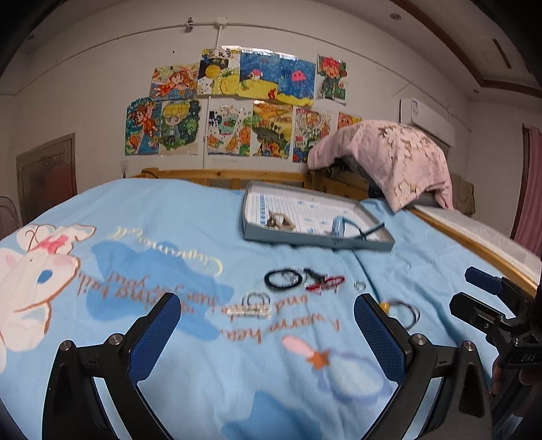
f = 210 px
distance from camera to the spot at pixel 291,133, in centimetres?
122.5 cm
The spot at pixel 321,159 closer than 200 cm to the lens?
yes
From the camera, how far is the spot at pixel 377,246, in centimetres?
41.2 cm
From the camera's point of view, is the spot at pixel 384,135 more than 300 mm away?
yes
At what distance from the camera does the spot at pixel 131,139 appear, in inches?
39.7 in
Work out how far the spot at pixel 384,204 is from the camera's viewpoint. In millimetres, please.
627 mm
